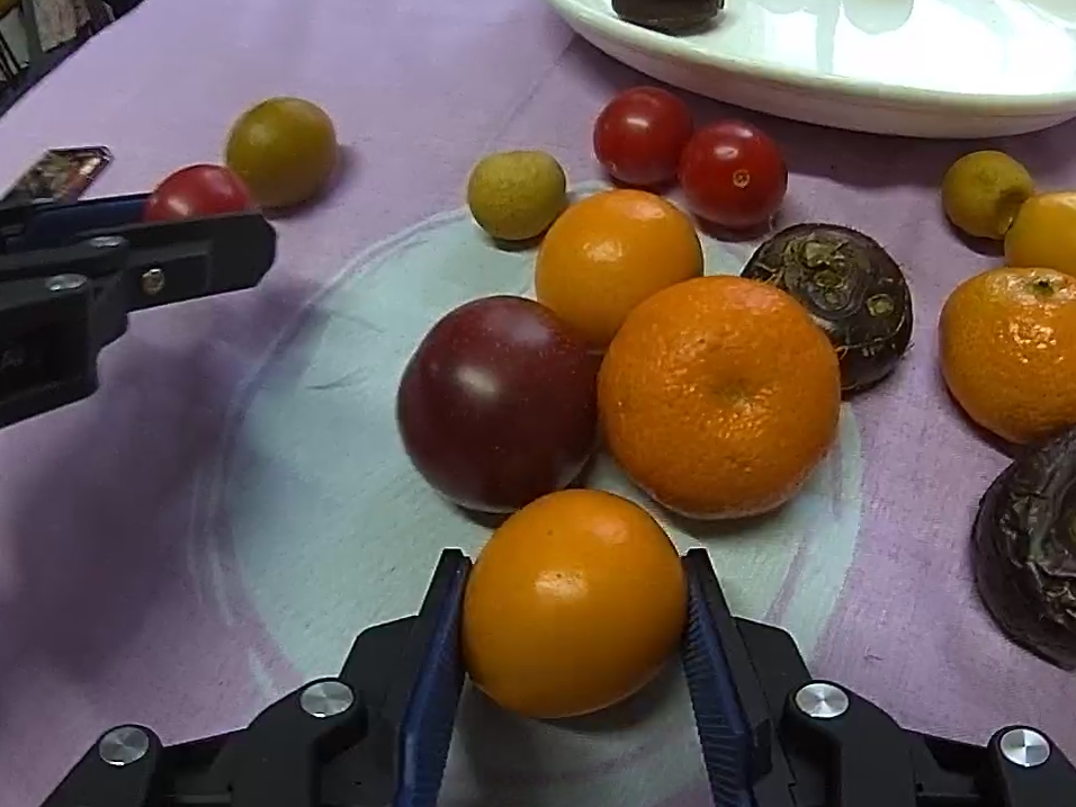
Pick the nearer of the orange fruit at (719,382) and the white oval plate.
The orange fruit.
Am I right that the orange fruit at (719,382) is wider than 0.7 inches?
Yes.
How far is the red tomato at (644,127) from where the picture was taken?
7.2 inches.
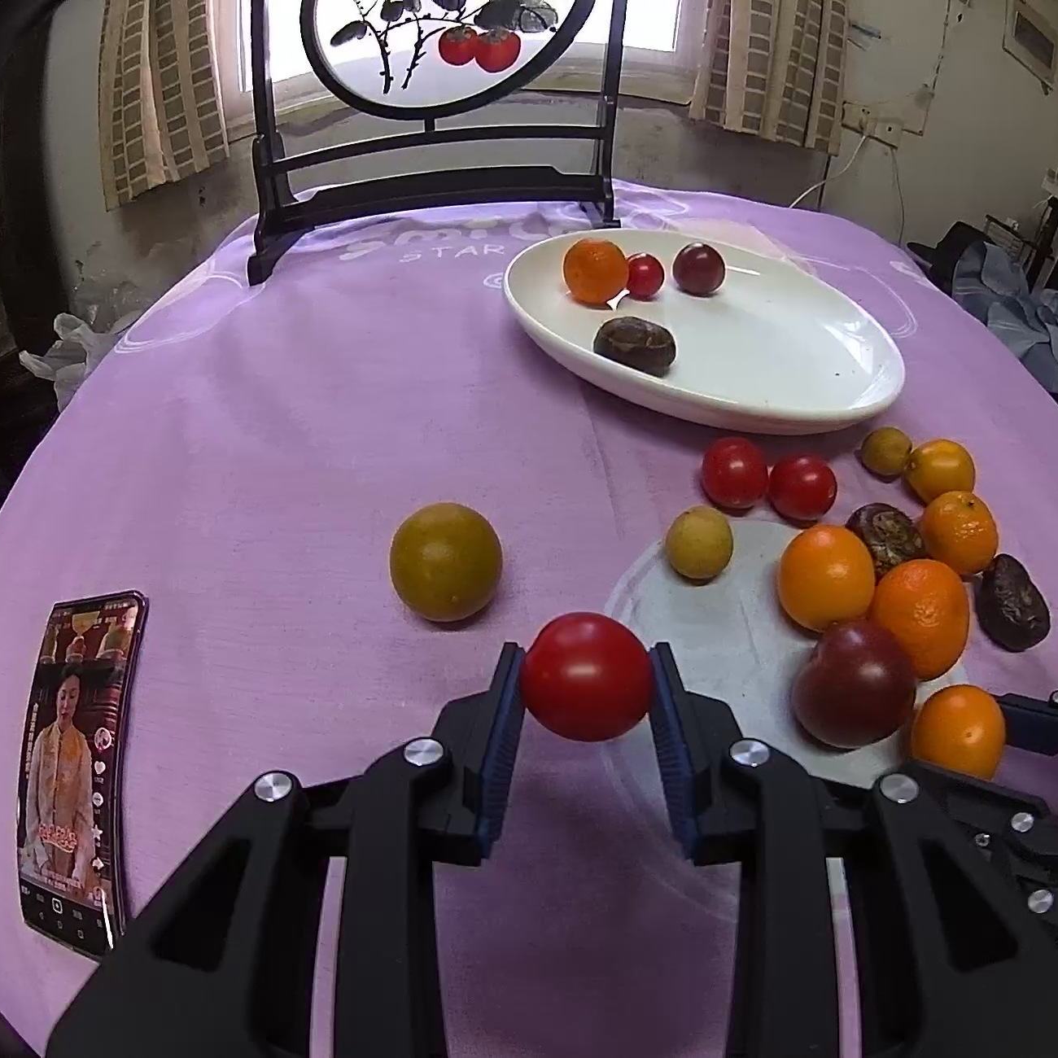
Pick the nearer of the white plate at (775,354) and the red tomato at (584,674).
The red tomato.
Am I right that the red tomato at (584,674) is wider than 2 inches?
No.
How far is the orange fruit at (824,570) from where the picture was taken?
6.1 inches.
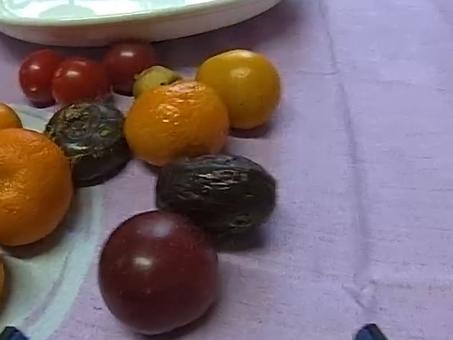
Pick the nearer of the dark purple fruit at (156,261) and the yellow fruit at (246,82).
The dark purple fruit.
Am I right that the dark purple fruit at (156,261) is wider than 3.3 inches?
No.
